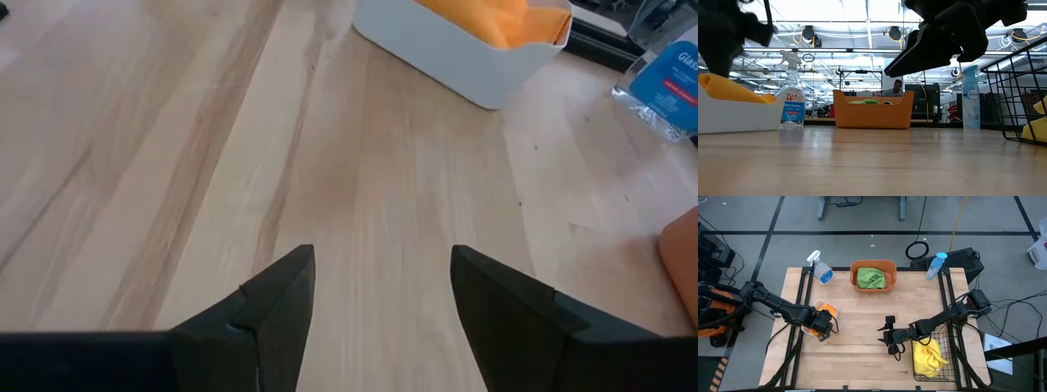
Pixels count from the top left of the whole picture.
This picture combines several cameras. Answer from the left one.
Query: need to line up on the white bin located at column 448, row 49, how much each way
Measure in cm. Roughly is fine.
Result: 8 cm to the right and 7 cm up
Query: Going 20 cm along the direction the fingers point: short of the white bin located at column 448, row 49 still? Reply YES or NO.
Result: YES
